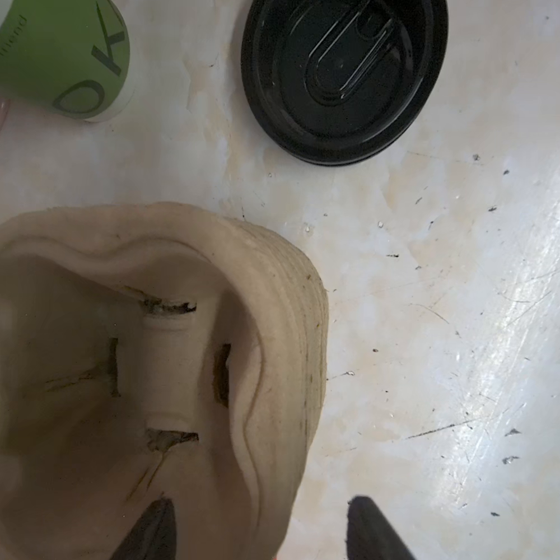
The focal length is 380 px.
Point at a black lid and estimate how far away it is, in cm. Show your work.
Location: (342, 57)
Endpoints: (242, 77), (436, 77)
Size in the image = 436 - 242 = 194 px
Actual size ≈ 8.6 cm
Depth = focal length * actual size / size in the image = 380 * 8.6 / 194 = 16.8 cm
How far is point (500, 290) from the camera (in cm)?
19.4
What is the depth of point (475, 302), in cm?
19.8
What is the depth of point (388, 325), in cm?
20.9
